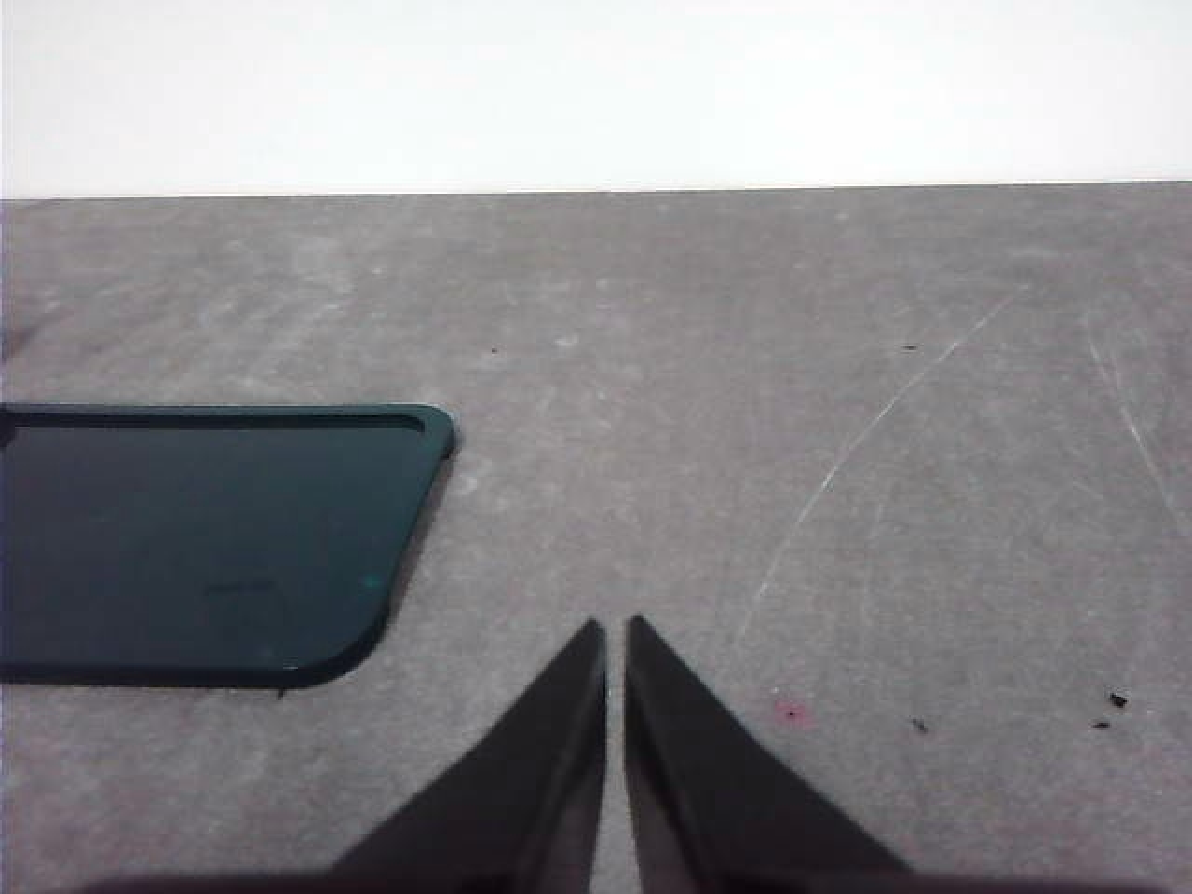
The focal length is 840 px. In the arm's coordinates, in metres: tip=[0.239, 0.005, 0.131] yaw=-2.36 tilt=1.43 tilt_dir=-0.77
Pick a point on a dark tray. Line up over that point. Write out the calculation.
Dark tray: pixel (207, 541)
Going straight down, the gripper lands: below the picture
Error right in the picture ≈ -0.163 m
Error up in the picture ≈ 0.170 m
Picture right, in the arm's axes = (cos(yaw), sin(yaw)) = (cos(-2.36), sin(-2.36)) = (-0.710, -0.704)
Picture up, in the arm's axes = (-sin(yaw), cos(yaw)) = (0.704, -0.710)
Move = error right * picture right + error up * picture up = -0.163 * (-0.710, -0.704) + 0.170 * (0.704, -0.710) = (0.235, -0.006) m
New position = tip + move = (0.239, 0.005) + (0.235, -0.006) = (0.474, -0.001) m
Length of the move = sqrt(0.235^2 + (-0.006)^2) = 0.235 m
Already lined up (within 0.02 m)? 0.235 >= 0.02, so no
